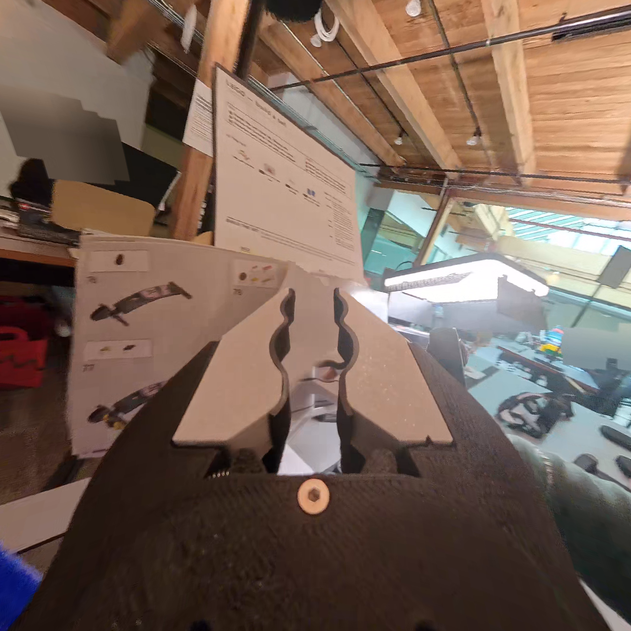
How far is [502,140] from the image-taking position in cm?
387.4

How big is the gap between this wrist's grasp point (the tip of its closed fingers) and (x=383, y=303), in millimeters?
398

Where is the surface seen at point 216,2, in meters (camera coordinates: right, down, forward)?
(-0.698, -2.215, 1.871)

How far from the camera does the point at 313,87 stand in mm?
3844

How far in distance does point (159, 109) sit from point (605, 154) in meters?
6.98

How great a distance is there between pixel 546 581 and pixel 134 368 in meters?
0.29

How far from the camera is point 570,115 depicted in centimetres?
306.5

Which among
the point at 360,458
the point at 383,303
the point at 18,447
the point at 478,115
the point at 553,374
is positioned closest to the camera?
the point at 360,458

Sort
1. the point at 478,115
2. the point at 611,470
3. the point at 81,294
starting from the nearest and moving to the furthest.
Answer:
1. the point at 81,294
2. the point at 611,470
3. the point at 478,115

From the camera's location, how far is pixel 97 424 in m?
0.24

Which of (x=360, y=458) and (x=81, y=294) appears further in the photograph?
(x=360, y=458)

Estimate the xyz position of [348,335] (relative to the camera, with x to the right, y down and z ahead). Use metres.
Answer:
(0.012, 0.007, 0.100)

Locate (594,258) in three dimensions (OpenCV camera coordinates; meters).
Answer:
(4.737, -0.975, 4.503)

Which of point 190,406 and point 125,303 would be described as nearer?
point 190,406

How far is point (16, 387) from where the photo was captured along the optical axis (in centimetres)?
125.8

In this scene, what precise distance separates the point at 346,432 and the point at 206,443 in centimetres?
3.8

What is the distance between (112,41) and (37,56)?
999 mm

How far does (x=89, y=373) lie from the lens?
0.24m

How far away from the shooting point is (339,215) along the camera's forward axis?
18.59 inches

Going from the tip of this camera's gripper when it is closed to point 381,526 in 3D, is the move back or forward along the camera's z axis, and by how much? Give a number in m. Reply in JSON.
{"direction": "back", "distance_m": 0.106}

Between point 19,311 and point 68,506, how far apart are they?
166.4 centimetres

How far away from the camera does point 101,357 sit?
0.24 m

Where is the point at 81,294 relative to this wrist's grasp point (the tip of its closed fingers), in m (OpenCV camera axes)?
(-0.213, -0.004, 0.088)

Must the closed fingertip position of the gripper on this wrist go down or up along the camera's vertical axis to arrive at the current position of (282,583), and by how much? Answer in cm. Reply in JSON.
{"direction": "down", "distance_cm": 5.5}

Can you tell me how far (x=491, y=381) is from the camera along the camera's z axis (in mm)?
1267

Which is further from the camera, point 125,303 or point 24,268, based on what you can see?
point 24,268

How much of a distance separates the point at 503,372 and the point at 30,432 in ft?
7.62
